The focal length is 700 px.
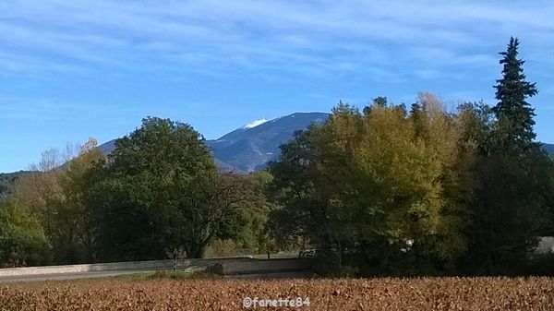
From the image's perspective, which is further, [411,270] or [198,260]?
[198,260]

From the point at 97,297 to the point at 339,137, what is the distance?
30231 millimetres

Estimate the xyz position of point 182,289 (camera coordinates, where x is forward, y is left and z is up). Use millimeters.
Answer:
(20453, 2779, -3931)

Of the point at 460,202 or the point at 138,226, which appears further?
the point at 138,226

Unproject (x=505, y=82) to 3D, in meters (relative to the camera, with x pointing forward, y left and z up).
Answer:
(52.38, -17.18, 5.48)

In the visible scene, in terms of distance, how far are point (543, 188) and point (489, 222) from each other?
3.94 m

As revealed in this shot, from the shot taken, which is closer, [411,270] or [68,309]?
[68,309]

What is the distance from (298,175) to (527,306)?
36.4 m

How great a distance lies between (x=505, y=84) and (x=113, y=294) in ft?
137

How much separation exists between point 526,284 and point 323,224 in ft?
85.6

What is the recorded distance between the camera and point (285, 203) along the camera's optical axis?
49344 mm

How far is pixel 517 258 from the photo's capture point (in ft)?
141

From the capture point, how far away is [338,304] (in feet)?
43.5

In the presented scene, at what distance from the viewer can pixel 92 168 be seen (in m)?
66.8

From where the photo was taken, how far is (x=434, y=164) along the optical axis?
139ft

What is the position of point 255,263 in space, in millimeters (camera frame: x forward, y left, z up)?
(50500, 1573, -7832)

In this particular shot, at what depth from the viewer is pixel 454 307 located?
41.1ft

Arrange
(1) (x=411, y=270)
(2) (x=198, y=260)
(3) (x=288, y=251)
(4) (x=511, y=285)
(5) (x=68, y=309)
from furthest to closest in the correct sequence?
(3) (x=288, y=251)
(2) (x=198, y=260)
(1) (x=411, y=270)
(4) (x=511, y=285)
(5) (x=68, y=309)

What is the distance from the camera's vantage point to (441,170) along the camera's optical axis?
43.4m

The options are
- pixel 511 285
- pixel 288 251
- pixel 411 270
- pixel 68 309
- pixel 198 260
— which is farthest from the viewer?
pixel 288 251

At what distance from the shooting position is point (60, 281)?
38.2m

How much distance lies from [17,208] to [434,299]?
5666 centimetres

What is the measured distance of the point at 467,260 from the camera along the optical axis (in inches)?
1769
